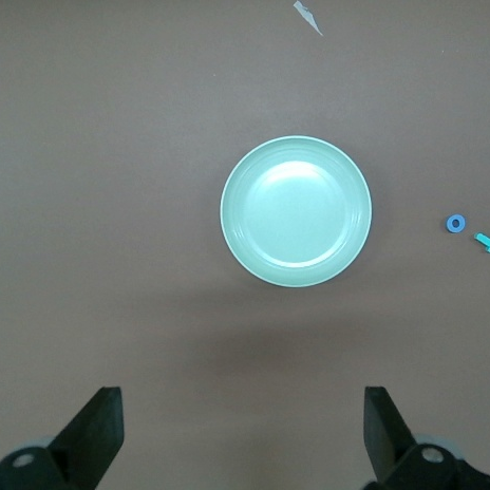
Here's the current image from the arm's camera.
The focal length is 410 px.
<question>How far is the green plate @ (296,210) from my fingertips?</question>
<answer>16.0 in</answer>
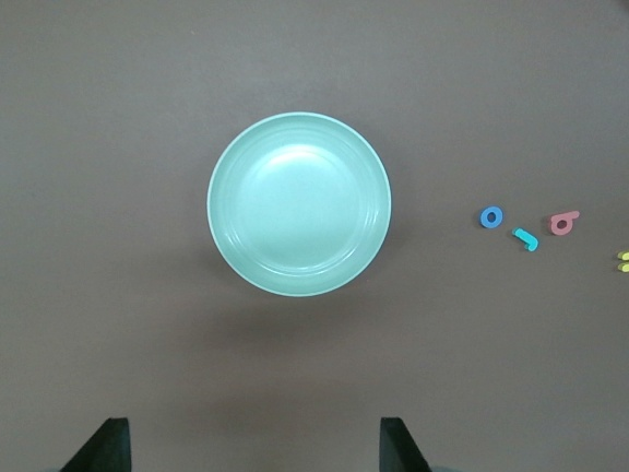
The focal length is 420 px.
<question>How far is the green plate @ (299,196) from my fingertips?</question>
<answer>13.4 in</answer>
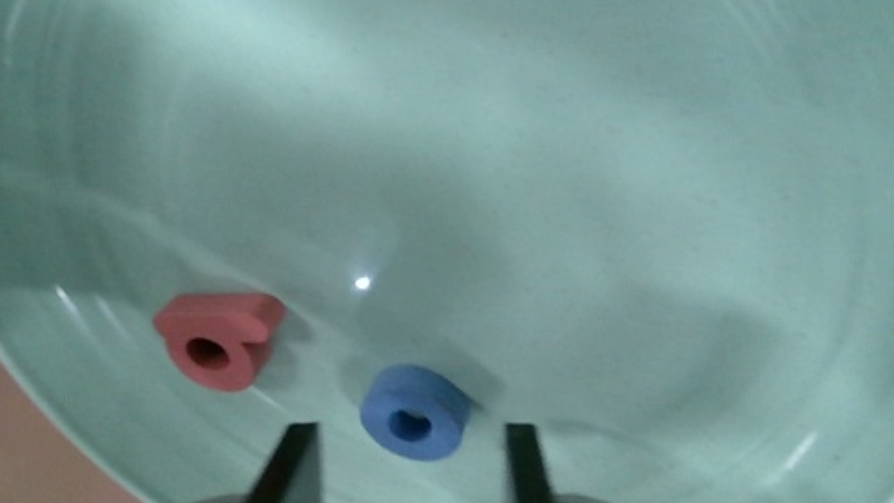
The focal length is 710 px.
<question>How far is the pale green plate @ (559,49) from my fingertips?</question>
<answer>4.0 in</answer>
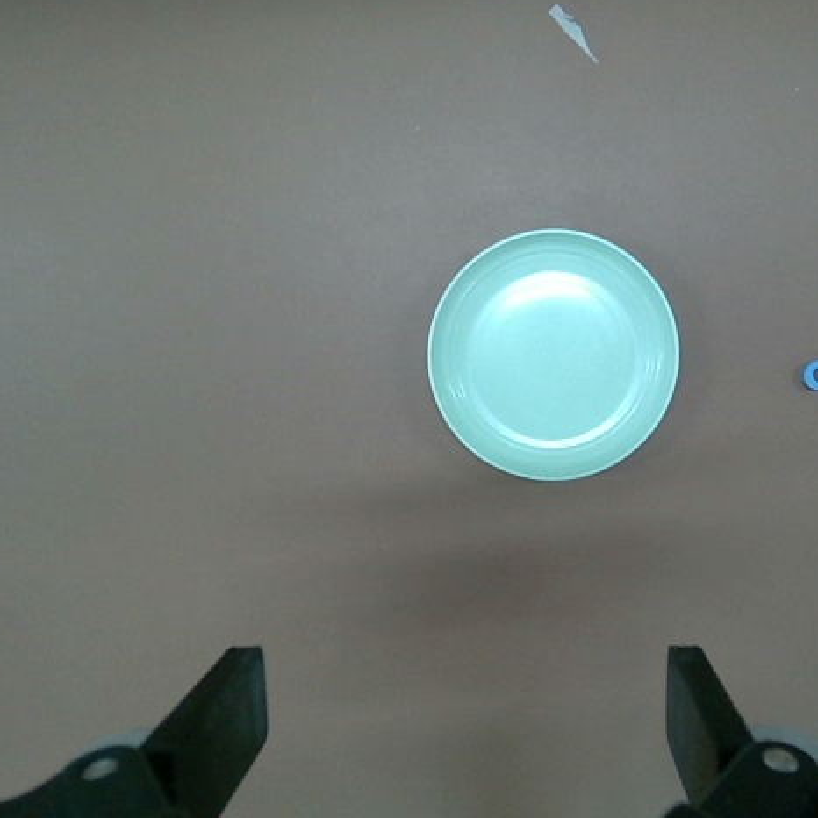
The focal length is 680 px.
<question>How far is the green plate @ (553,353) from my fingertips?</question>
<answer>16.0 in</answer>
